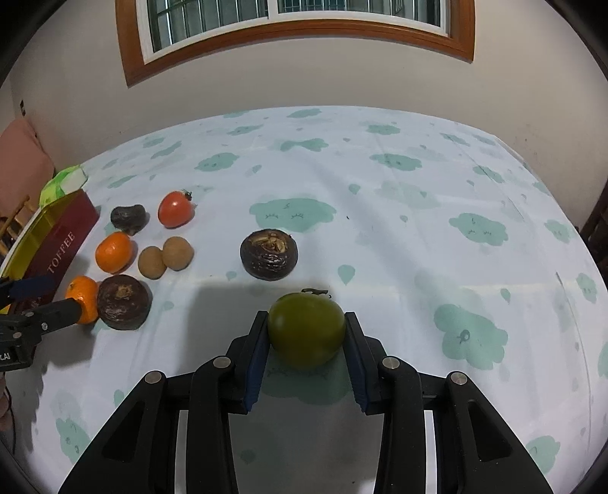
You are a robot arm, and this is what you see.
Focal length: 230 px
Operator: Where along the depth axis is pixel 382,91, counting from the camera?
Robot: 68.2 cm
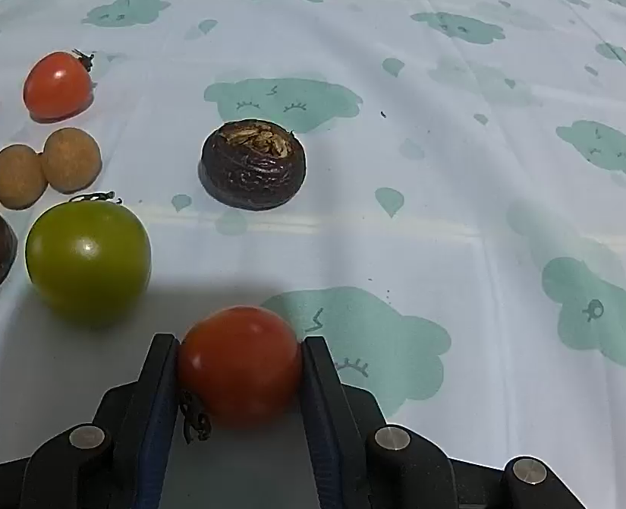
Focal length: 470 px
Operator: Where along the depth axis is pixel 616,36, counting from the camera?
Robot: 32.1 cm
